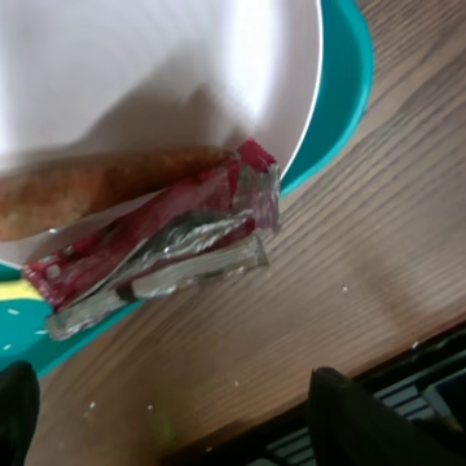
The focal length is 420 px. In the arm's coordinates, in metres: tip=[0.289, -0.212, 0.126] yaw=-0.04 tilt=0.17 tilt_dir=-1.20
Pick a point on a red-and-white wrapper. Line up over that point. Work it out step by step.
Red-and-white wrapper: pixel (183, 241)
Spot straight below the gripper: (156, 169)
Error right in the picture ≈ 0.008 m
Error up in the picture ≈ -0.010 m
Picture right, in the arm's axes = (cos(yaw), sin(yaw)) = (cos(-0.04), sin(-0.04)) = (0.999, -0.040)
Picture up, in the arm's axes = (-sin(yaw), cos(yaw)) = (0.040, 0.999)
Move = error right × picture right + error up × picture up = 0.008 × (0.999, -0.040) + (-0.010) × (0.040, 0.999) = (0.008, -0.010) m
Goal = tip + move = (0.289, -0.212) + (0.008, -0.010) = (0.297, -0.222) m
Length of the move = √(0.008² + (-0.010)²) = 0.013 m
Lined up already (within 0.02 m)? 0.013 < 0.02, so yes
